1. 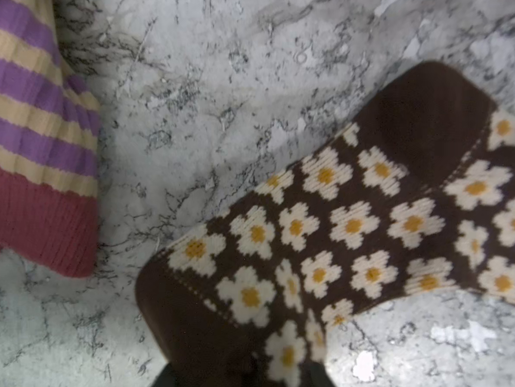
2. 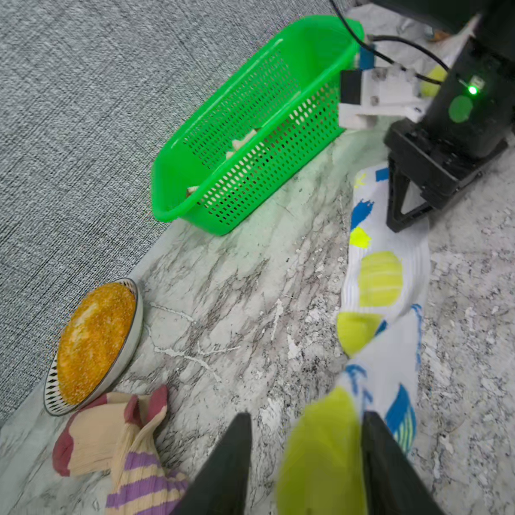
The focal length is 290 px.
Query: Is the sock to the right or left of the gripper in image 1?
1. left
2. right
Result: 1
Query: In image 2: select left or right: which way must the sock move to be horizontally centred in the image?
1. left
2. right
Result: 1
